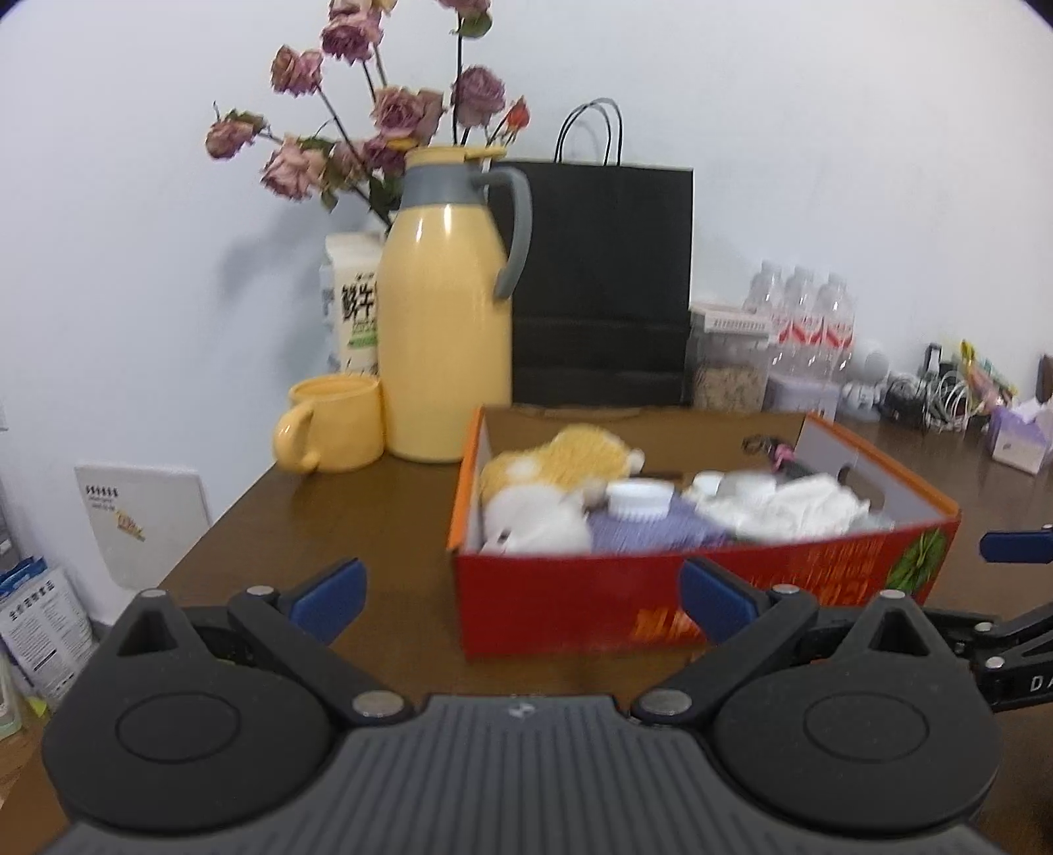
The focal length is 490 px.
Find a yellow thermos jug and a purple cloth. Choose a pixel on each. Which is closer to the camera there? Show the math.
Yellow thermos jug: at (447, 280), depth ≈ 43.1 cm
Purple cloth: at (682, 533), depth ≈ 26.5 cm
Depths: 26.5 < 43.1
Closer to the camera: purple cloth
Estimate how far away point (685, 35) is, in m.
0.529
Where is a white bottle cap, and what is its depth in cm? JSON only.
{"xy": [638, 500], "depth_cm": 28.8}
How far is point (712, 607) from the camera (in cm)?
11.3
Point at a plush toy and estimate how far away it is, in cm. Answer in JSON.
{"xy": [535, 494], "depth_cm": 27.5}
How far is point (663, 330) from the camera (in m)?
0.584
